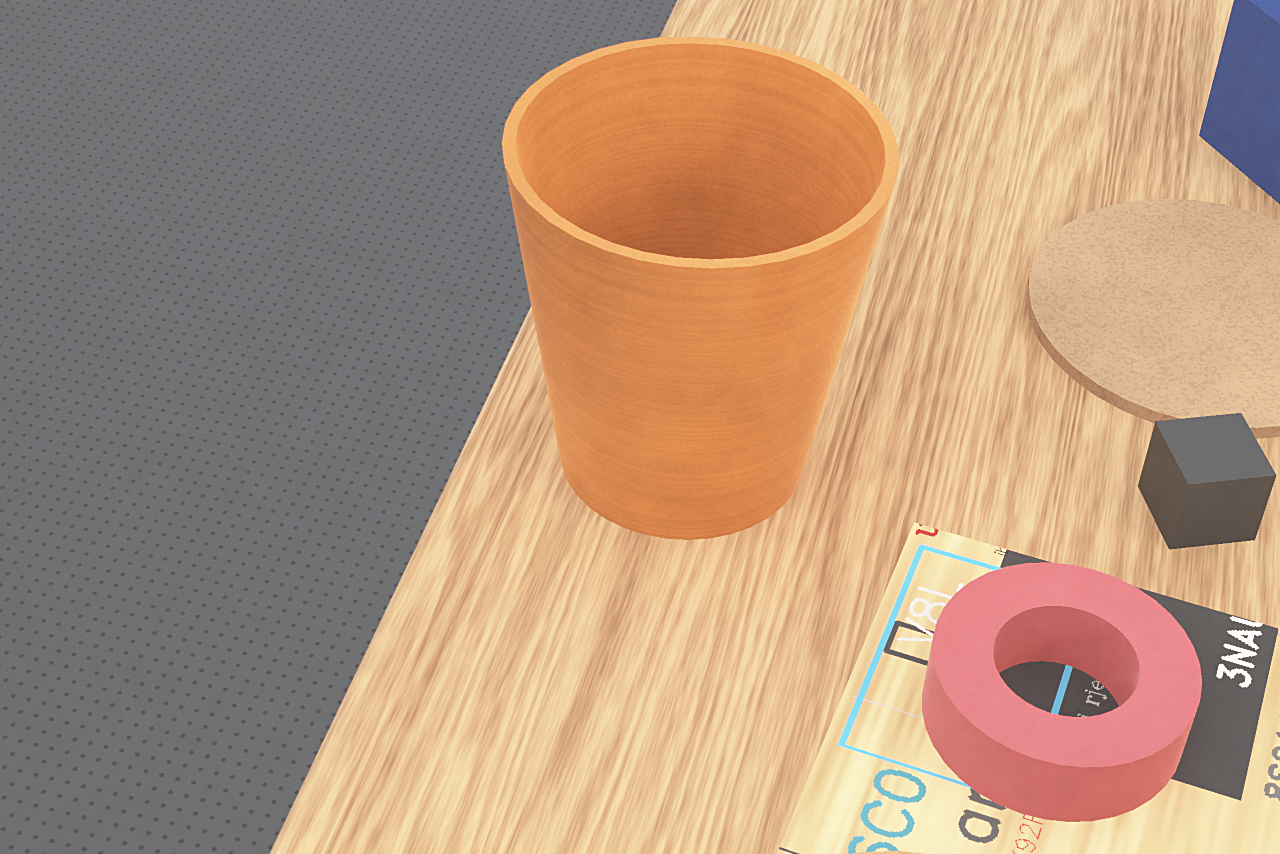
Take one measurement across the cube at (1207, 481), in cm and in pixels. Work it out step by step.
Real size ≈ 3.1 cm
Endpoints: (1200, 417), (1214, 544)
Apparent size = √((1214 − 1200)² + (544 − 417)²) = 128 px
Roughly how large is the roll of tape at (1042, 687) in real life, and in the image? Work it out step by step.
Real size ≈ 5.7 cm
Endpoints: (928, 661), (1192, 722)
Apparent size = √((1192 − 928)² + (722 − 661)²) = 271 px
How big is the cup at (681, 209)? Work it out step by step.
Real size ≈ 11.8 cm
Endpoints: (587, 505), (736, 40)
Apparent size = √((736 − 587)² + (505 − 40)²) = 488 px
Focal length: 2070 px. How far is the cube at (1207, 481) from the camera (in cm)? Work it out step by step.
Depth = focal length × real size / apparent size = 2070 × 3.1 / 128 = 50.1 cm
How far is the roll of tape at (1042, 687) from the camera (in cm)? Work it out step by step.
Depth = focal length × real size / apparent size = 2070 × 5.7 / 271 = 43.5 cm
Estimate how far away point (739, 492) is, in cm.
49.4
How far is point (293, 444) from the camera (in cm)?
185.8
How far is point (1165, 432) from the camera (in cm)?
50.5
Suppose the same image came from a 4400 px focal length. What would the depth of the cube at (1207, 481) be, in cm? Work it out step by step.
Depth = focal length × real size / apparent size = 4400 × 3.1 / 128 = 106.6 cm
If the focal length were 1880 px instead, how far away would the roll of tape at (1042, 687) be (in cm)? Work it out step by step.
Depth = focal length × real size / apparent size = 1880 × 5.7 / 271 = 39.5 cm
